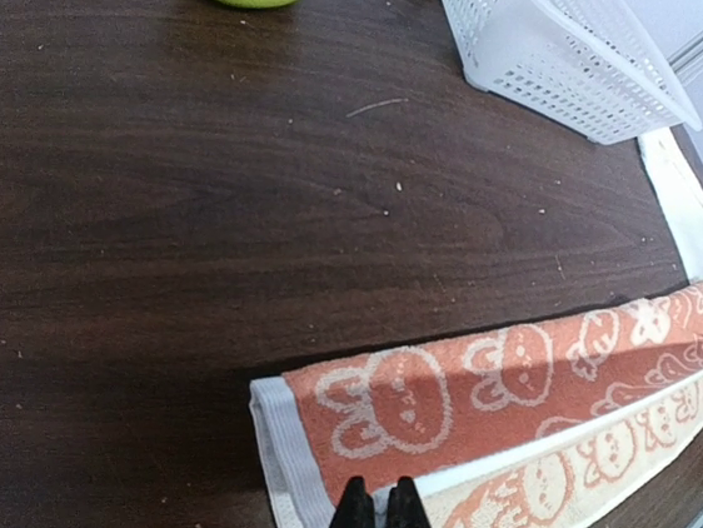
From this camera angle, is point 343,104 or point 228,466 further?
point 343,104

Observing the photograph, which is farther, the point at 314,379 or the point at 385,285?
the point at 385,285

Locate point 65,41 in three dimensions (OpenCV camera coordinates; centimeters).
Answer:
(-16.9, -13.0, 18.6)

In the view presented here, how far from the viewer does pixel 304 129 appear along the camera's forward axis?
0.738 feet

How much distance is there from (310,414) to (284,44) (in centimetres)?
22.2

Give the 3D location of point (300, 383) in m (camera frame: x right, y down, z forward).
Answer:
(-0.021, 0.048, 0.166)

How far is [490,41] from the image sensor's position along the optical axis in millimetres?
266

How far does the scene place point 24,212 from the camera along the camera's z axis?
0.15 m

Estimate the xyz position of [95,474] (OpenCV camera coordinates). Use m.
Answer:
(-0.097, 0.077, 0.124)

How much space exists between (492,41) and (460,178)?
0.11 metres

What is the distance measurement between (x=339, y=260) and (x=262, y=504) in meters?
0.12

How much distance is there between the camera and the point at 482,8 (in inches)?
10.45

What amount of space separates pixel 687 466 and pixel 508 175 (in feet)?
0.99

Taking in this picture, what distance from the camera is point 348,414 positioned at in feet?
0.54

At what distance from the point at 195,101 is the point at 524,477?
26.2 centimetres

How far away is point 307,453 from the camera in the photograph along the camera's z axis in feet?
0.50

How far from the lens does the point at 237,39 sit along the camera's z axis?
0.23 meters

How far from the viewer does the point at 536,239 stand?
10.55 inches

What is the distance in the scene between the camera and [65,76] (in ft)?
0.59

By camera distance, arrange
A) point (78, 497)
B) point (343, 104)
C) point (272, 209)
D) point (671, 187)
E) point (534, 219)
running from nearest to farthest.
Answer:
point (78, 497) → point (272, 209) → point (343, 104) → point (534, 219) → point (671, 187)

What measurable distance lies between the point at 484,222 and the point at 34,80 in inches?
10.96

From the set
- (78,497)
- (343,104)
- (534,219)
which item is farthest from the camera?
(534,219)

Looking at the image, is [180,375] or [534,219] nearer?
[180,375]
